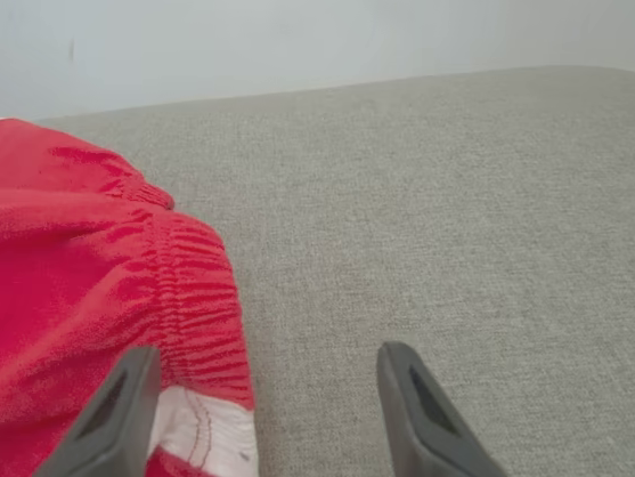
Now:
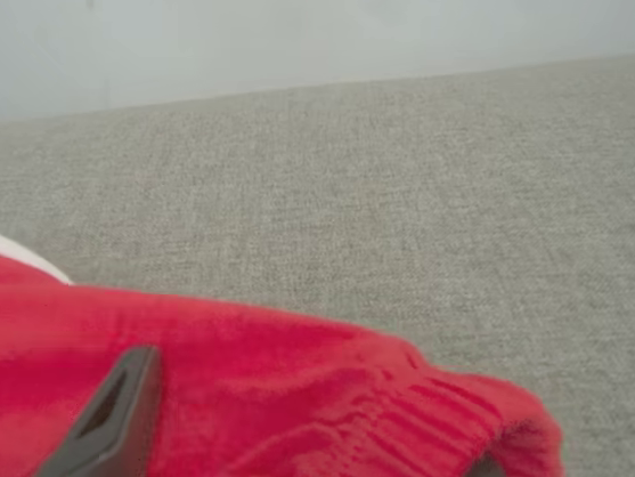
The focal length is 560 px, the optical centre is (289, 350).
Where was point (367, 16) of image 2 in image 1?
[283, 76]
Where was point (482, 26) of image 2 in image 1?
[359, 82]
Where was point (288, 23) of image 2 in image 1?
[232, 81]
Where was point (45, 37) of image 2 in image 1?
[72, 90]
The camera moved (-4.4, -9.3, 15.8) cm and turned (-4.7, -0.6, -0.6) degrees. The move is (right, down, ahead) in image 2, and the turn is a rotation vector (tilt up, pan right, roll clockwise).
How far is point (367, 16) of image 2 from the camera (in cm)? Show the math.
Same point in image 1: (283, 76)
Lens distortion: small
With the camera's turn undone = (283, 76) rotated by (4.7, 0.6, 0.6) degrees = (292, 17)
Shift in x = 292 - 367 = -75 px
Pixels from centre = 292 - 289 = 3 px
Depth = (focal length * move right - pixels from centre * move ahead) / shift = (560 * (-4.4) - 3 * 15.8) / (-75) = (-2464 - 47.4) / (-75) = -2511.4 / (-75) = 33.5 cm
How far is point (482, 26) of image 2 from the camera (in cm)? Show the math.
Same point in image 1: (359, 82)
Lens distortion: small
With the camera's turn undone = (359, 82) rotated by (4.7, 0.6, 0.6) degrees = (371, 23)
Shift in x = 371 - 482 = -111 px
Pixels from centre = 371 - 289 = 82 px
Depth = (focal length * move right - pixels from centre * move ahead) / shift = (560 * (-4.4) - 82 * 15.8) / (-111) = (-2464 - 1295.6) / (-111) = -3759.6 / (-111) = 33.9 cm
